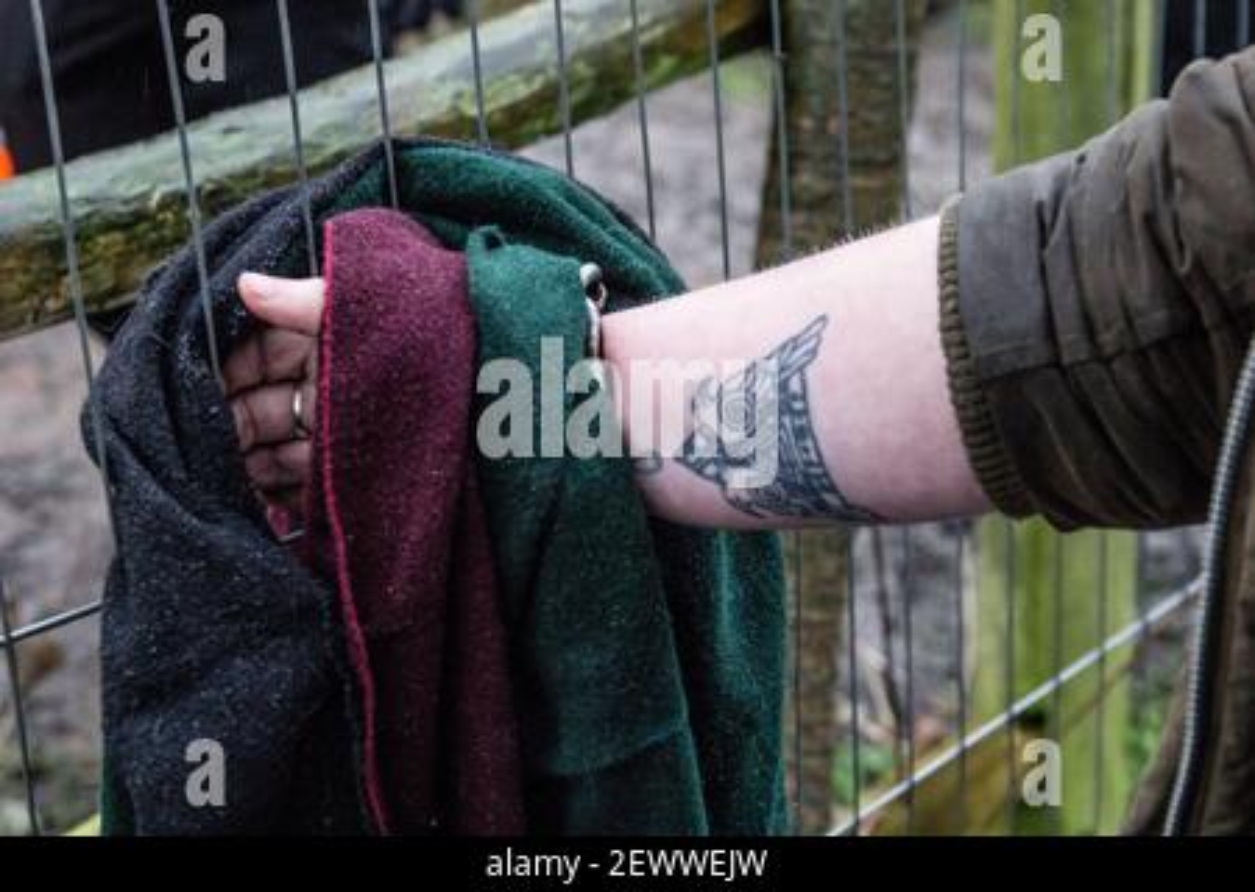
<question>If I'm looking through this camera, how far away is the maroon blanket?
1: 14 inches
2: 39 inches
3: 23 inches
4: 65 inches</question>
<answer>2: 39 inches</answer>
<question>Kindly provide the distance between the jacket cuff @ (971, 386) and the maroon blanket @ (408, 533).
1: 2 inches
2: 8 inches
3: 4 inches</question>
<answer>2: 8 inches</answer>
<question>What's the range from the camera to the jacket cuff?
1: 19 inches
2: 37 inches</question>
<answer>2: 37 inches</answer>
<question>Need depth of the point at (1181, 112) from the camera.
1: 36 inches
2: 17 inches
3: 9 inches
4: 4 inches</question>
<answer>1: 36 inches</answer>
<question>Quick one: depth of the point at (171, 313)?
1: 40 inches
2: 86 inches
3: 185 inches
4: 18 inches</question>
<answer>1: 40 inches</answer>
